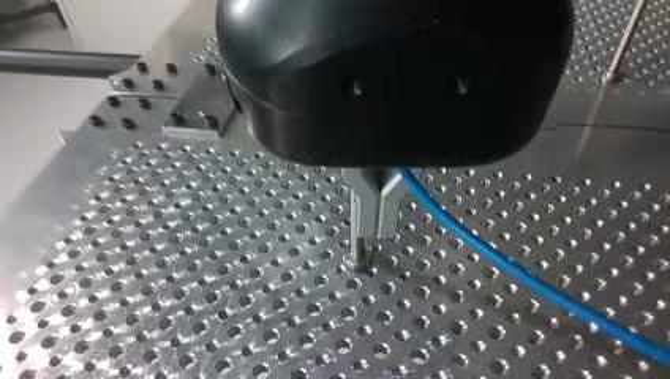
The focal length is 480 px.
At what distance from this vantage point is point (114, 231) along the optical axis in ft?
1.057

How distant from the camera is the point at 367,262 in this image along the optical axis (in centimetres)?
29.4

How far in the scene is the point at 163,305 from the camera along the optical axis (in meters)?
0.280

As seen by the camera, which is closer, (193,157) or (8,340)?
(8,340)

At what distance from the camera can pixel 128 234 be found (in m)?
0.319

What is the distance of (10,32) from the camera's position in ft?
6.673

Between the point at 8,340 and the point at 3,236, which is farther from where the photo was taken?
the point at 3,236

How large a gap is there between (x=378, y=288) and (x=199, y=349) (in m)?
0.105

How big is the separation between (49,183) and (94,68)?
24.6cm

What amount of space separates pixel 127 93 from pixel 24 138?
138.7 cm

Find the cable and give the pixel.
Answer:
(506, 264)

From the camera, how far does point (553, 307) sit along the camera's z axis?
27.1 cm

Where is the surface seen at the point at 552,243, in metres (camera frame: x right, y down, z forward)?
(0.133, 0.025, 0.303)

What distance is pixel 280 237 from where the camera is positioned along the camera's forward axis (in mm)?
315

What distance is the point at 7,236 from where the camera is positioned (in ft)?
1.054

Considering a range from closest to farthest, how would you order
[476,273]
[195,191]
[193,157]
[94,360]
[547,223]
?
[94,360] → [476,273] → [547,223] → [195,191] → [193,157]

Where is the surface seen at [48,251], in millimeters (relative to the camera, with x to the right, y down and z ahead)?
(-189, 31, 311)

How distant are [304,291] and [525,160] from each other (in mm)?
196
